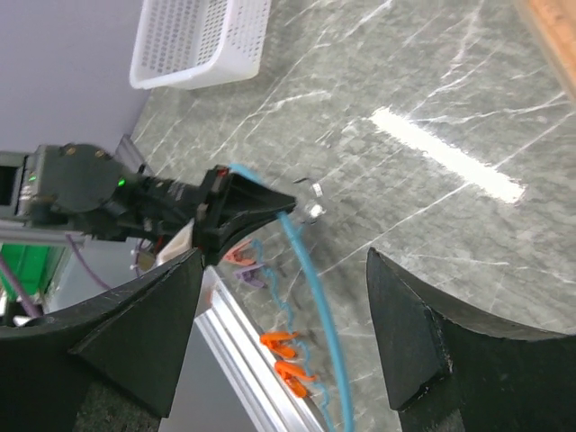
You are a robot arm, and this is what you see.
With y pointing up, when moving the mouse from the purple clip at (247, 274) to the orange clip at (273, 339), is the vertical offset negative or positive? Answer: Negative.
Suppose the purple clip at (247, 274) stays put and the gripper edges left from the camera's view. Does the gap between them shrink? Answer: Yes.
